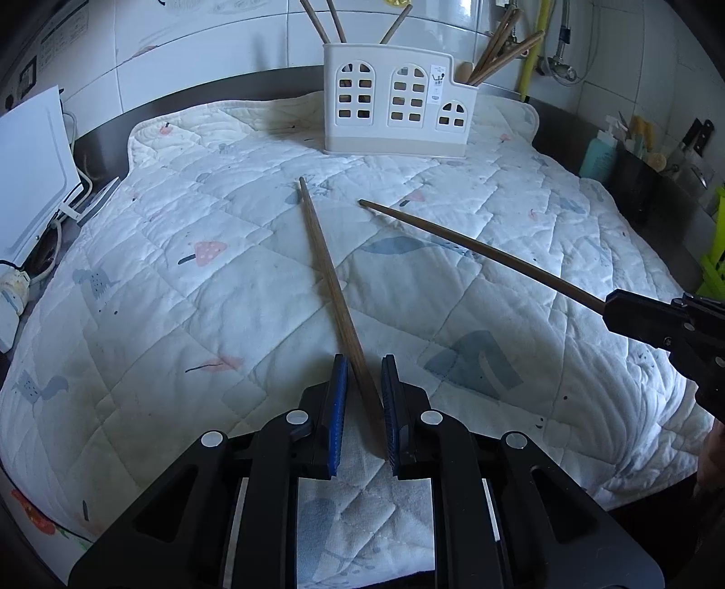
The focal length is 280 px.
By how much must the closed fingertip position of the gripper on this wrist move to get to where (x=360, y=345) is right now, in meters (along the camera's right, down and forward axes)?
(-0.002, -0.009, 0.004)

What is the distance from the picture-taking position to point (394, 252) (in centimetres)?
18.3

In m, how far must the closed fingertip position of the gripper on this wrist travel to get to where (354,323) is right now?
0.023

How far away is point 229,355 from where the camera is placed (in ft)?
0.412

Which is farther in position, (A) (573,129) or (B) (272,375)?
(A) (573,129)

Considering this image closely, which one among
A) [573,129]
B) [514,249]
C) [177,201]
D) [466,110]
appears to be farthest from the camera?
[573,129]

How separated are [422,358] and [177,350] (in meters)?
0.129

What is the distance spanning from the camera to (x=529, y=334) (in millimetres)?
141

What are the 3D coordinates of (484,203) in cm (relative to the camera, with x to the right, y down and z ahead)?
(11.4, -8.5, 24.2)

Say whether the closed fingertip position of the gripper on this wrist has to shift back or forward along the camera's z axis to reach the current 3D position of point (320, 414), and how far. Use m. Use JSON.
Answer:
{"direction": "back", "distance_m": 0.047}

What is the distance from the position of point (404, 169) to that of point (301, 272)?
188 millimetres

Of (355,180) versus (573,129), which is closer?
(355,180)

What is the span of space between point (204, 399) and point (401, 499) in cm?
9.6

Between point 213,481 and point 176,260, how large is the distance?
0.559ft

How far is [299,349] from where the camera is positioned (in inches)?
5.16

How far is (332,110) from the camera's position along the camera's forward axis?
0.273 meters

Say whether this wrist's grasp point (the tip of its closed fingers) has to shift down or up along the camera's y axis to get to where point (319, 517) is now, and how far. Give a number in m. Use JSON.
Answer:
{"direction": "down", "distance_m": 0.050}

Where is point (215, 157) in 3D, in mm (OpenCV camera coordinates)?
(-206, -185, 312)

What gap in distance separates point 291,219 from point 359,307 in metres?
0.099

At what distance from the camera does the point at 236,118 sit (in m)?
0.345

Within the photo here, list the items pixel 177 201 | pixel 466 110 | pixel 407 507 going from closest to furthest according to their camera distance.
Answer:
pixel 407 507 < pixel 177 201 < pixel 466 110

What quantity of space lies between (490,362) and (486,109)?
19.22 inches

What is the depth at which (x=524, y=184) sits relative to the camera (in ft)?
0.961

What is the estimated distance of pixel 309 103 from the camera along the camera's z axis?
13.87 inches

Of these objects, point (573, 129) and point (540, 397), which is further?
point (573, 129)

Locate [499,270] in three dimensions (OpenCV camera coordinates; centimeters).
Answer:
(9.3, -1.5, 17.8)

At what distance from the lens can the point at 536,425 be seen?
105 millimetres
